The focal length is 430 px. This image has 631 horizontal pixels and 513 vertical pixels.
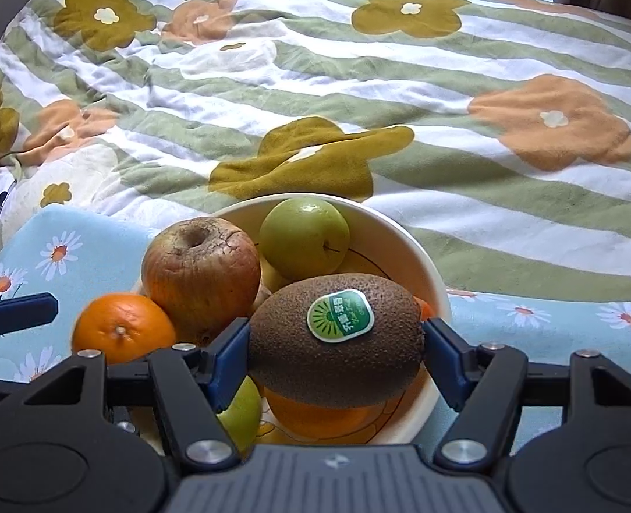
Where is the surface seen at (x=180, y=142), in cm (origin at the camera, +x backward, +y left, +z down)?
(-75.9, 25.1, -20.8)

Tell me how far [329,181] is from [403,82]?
0.292 meters

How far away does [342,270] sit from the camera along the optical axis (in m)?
0.294

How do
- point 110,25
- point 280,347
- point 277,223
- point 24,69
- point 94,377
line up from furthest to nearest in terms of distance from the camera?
point 110,25
point 24,69
point 277,223
point 280,347
point 94,377

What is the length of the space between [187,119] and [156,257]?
0.639m

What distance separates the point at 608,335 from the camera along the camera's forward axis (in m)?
0.232

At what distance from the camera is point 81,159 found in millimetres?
754

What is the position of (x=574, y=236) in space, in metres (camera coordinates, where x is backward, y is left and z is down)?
(-0.485, -0.331, -0.021)

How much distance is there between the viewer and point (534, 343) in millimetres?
241

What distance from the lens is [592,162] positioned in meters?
0.548

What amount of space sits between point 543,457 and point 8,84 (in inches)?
50.11

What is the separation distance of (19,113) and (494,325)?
110.5 cm

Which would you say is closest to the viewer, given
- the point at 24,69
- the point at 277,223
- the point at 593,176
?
the point at 277,223

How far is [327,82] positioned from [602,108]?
1.709 feet

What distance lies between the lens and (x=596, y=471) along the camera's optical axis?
47 millimetres

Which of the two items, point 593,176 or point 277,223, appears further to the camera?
point 593,176

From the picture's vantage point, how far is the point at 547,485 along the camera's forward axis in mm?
47

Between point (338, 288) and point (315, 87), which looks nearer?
point (338, 288)

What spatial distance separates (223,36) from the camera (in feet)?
3.269

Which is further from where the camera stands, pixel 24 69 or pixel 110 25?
pixel 110 25

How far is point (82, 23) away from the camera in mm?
976

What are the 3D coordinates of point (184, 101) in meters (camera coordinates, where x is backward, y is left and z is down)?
(-0.842, 0.277, -0.322)

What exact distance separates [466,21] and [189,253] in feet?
2.884
